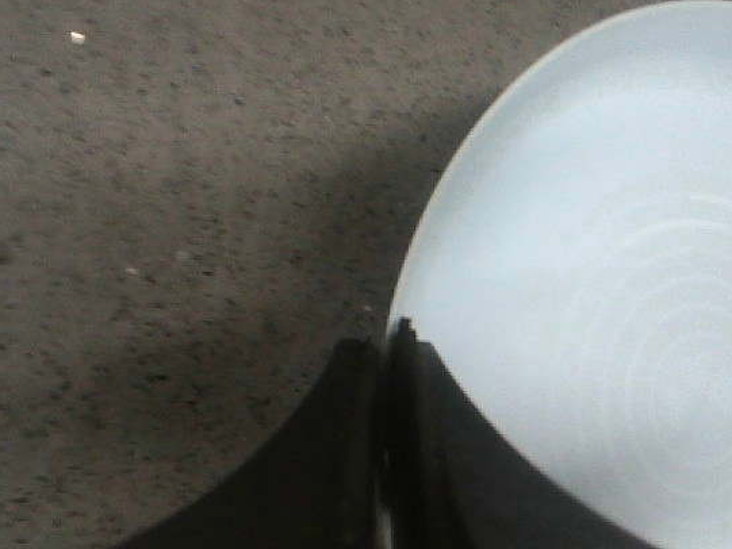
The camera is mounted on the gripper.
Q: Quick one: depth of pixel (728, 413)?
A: That's 175 mm.
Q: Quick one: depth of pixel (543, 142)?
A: That's 165 mm.
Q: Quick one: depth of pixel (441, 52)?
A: That's 256 mm.
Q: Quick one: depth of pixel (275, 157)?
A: That's 231 mm.
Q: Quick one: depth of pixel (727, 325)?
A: That's 176 mm.
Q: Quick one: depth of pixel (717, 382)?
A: That's 174 mm.
